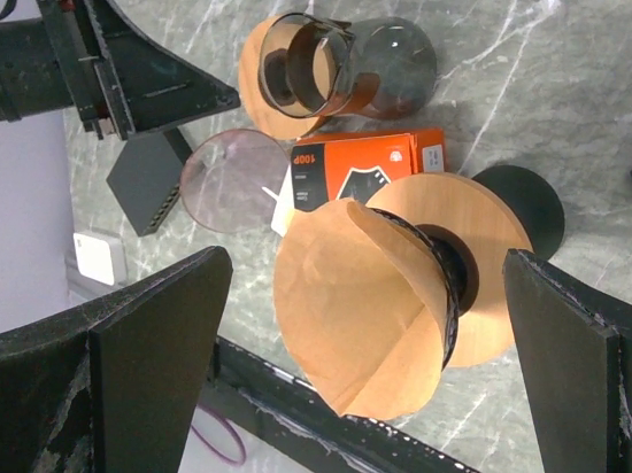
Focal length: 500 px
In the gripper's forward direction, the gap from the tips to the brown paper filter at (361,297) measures 5.6 cm.
